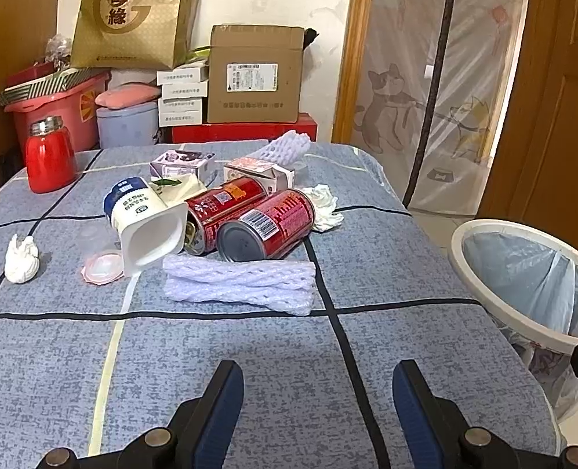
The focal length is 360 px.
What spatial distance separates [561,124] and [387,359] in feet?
4.03

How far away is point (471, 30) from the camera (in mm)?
1176

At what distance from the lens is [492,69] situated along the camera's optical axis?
1265 millimetres

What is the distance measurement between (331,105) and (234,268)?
955 mm

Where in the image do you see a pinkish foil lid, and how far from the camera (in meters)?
(102,268), 0.288 meters

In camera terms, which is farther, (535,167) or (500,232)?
(535,167)

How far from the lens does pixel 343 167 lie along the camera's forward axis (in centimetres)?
54.5

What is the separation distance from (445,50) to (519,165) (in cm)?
57.2

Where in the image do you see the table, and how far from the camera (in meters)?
(35, 391), 0.171 meters

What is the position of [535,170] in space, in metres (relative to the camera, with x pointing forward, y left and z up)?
(1.111, -0.929, 0.274)

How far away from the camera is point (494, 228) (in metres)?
0.43

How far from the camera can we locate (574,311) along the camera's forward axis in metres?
0.36

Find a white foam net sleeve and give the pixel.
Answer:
[241,278]

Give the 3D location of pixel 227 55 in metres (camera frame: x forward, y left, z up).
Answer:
(0.820, 0.163, 0.457)

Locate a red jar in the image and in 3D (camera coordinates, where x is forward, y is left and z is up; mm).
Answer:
(50, 154), at (423, 346, 125)

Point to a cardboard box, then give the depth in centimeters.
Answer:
[255,76], 86.3 centimeters

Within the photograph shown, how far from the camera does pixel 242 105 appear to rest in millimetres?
896

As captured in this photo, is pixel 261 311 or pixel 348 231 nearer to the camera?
pixel 261 311

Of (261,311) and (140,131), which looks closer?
(261,311)

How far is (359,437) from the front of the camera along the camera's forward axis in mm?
168

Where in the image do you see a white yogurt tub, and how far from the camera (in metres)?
[148, 226], 0.268 metres

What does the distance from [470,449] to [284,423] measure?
0.13 meters

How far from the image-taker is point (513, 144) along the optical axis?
50.97 inches
